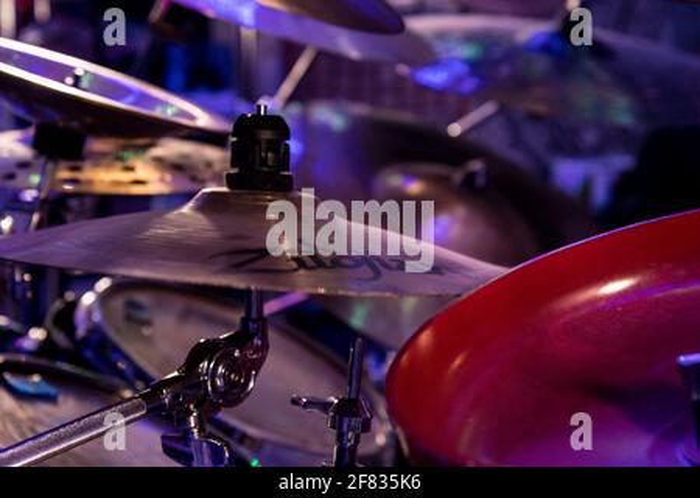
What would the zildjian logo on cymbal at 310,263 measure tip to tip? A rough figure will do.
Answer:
130 millimetres
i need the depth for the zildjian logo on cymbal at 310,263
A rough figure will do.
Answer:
853 millimetres
